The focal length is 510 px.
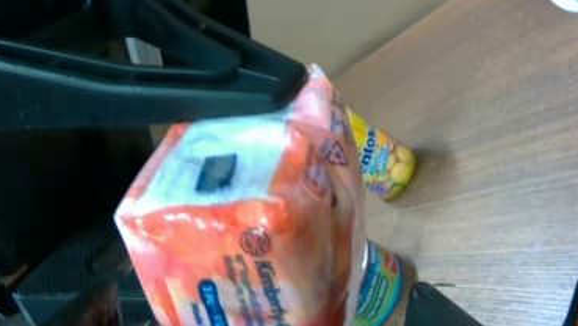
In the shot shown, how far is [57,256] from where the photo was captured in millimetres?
145

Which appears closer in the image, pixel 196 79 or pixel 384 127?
pixel 196 79

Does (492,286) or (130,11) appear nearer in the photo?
(130,11)

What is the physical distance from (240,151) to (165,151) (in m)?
0.01

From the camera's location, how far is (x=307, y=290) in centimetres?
7.0

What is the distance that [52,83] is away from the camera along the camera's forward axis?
0.09 metres

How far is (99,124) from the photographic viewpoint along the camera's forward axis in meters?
0.10

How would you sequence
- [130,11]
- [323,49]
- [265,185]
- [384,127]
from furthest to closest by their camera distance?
1. [323,49]
2. [384,127]
3. [130,11]
4. [265,185]

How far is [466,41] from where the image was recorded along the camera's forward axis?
19.66 inches

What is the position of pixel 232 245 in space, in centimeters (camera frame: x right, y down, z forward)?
(-0.7, 1.0, 6.6)

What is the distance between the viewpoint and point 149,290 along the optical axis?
0.240 ft

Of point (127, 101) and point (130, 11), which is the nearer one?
point (127, 101)

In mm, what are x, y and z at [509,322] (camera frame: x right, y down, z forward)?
(120, 86, 291)

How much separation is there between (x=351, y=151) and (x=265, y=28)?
0.75 metres

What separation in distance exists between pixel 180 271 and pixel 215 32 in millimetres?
61

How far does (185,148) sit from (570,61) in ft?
1.14

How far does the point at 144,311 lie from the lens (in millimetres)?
132

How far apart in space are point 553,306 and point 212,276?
0.842ft

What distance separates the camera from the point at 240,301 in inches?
2.76

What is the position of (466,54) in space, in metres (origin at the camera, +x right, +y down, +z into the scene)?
(0.169, -0.105, 0.486)

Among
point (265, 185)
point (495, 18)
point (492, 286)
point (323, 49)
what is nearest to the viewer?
point (265, 185)

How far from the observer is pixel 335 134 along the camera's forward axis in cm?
8.8

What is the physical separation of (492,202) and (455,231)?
3.5 centimetres
